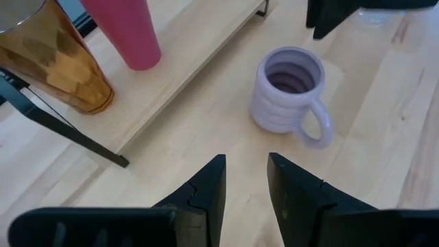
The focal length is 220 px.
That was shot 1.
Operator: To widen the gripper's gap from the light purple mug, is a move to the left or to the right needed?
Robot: left
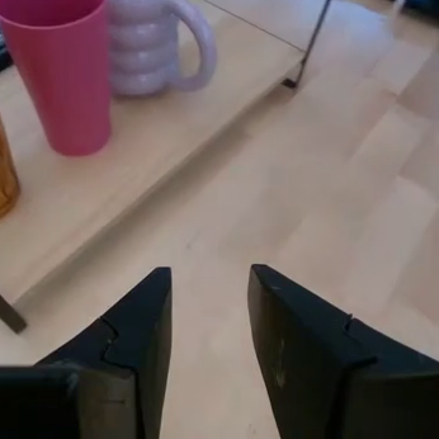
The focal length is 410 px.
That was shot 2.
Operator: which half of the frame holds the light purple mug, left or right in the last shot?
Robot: left
